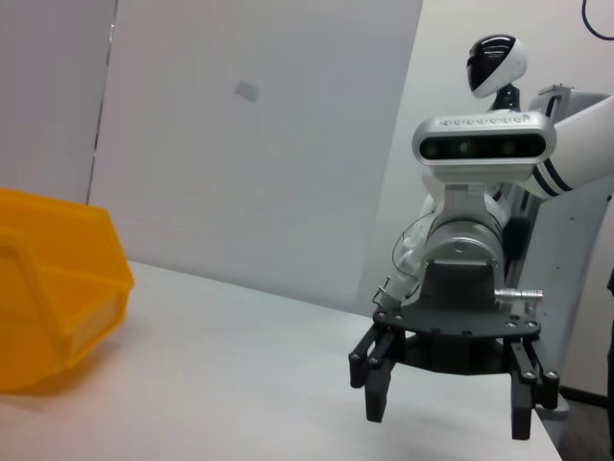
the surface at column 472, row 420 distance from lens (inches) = 21.0
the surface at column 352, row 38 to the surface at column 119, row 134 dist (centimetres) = 34.3
